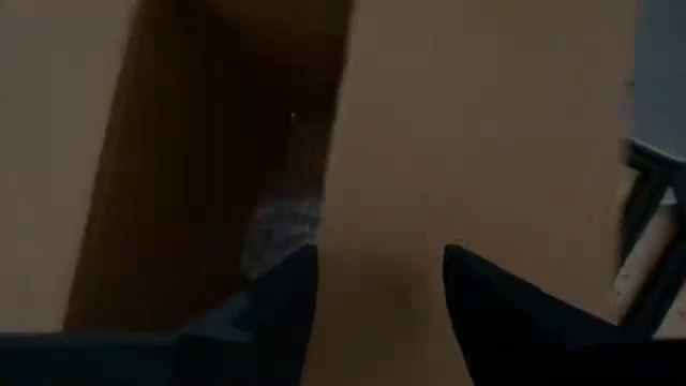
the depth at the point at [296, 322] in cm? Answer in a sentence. From the viewpoint of this photo, the point at [296, 322] is 7.2 cm away.
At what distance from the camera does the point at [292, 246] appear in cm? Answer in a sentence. Looking through the camera, the point at [292, 246] is about 30.3 cm away.
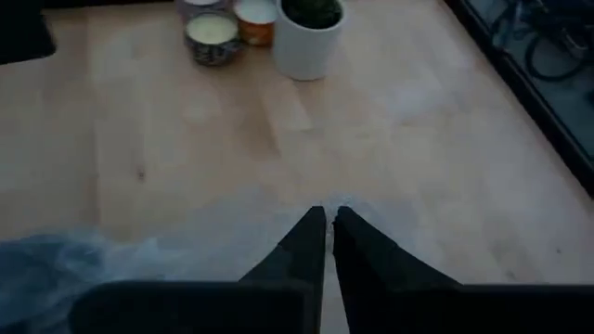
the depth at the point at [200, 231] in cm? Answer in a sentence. From the viewpoint of this photo, the point at [200, 231] is 27.4 cm away.
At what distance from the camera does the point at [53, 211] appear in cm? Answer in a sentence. Looking through the camera, the point at [53, 211] is about 26.1 cm away.
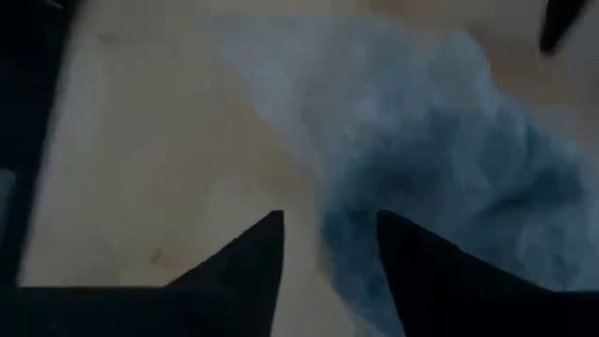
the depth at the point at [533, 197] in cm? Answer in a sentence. From the viewpoint of this photo, the point at [533, 197] is 19.6 cm away.
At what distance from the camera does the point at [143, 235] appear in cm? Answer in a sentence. Looking through the camera, the point at [143, 235] is about 21.9 cm away.
